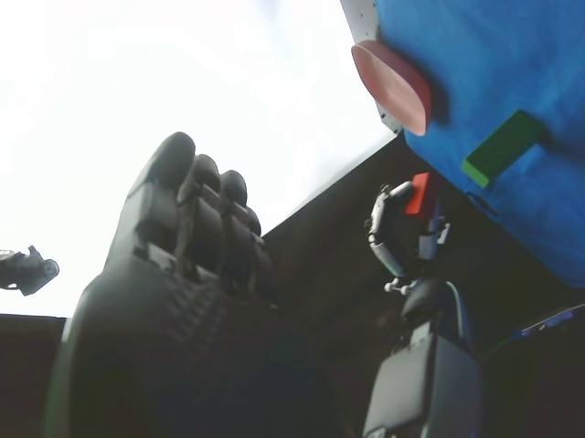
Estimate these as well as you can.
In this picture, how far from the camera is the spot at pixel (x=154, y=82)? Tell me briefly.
The distance between the lens and the spot at pixel (x=154, y=82) is 41.6 cm.
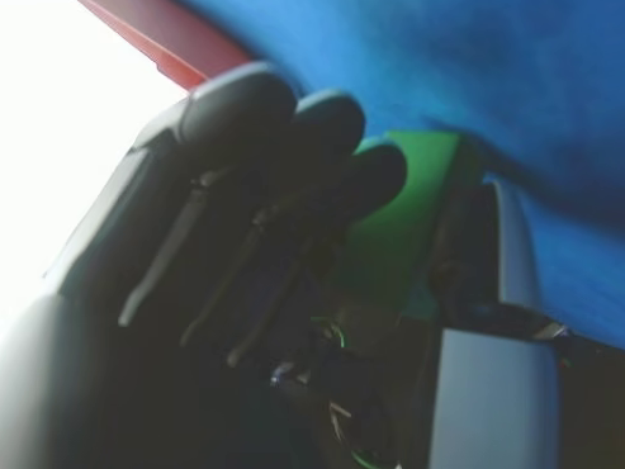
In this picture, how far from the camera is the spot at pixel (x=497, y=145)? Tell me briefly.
The distance between the lens and the spot at pixel (x=497, y=145) is 14.7 cm.
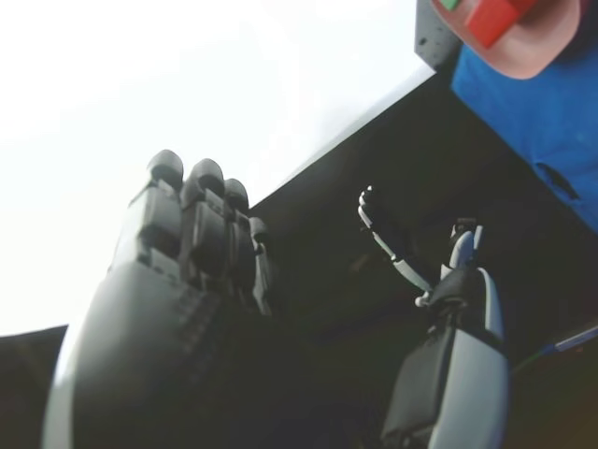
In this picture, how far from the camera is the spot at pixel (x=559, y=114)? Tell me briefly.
The distance between the lens and the spot at pixel (x=559, y=114) is 31.0 cm.
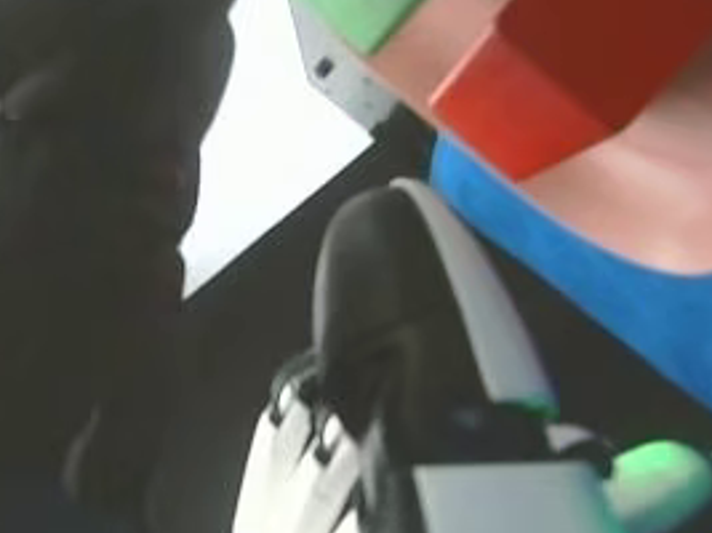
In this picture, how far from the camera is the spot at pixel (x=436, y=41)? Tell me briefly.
The distance between the lens and the spot at pixel (x=436, y=41) is 27.5 cm.
